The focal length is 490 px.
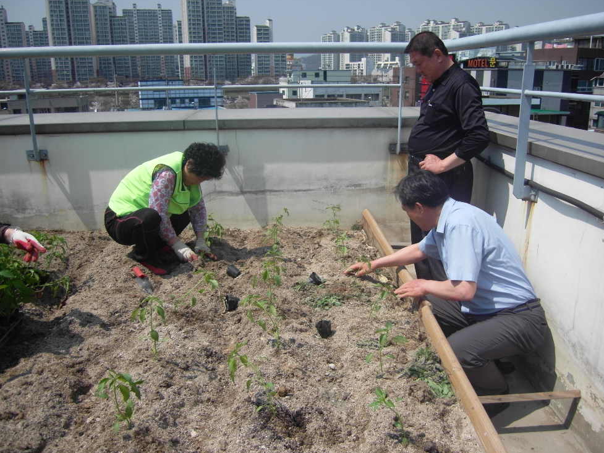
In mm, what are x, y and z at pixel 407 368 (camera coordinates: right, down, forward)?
(511, 684, 2373)

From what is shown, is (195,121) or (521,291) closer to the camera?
(521,291)

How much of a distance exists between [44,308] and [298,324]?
5.13 ft

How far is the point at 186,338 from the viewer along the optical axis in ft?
8.55

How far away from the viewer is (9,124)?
13.7 feet

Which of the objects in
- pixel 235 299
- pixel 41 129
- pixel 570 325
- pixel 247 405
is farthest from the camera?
pixel 41 129

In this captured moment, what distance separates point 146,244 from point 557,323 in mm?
2601

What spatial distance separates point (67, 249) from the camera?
12.8 ft

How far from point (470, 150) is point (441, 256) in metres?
0.74

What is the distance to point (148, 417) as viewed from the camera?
1.98 m

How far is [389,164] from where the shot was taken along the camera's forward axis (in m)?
4.43

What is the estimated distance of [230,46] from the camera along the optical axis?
398cm

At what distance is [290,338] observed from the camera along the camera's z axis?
2.59 metres

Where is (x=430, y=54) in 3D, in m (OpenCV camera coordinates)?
(0.82, -1.09, 3.14)

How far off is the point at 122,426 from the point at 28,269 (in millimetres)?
1594

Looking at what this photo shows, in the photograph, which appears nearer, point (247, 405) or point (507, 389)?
point (247, 405)

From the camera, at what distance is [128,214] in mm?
3412

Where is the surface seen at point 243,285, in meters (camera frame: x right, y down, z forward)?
(-0.39, 0.39, 3.25)

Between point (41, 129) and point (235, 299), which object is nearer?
point (235, 299)

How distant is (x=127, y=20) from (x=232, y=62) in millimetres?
51984

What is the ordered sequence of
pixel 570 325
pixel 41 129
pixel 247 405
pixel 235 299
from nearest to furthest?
pixel 247 405 → pixel 570 325 → pixel 235 299 → pixel 41 129

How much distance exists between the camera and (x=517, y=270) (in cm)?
257

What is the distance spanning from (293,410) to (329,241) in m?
2.23
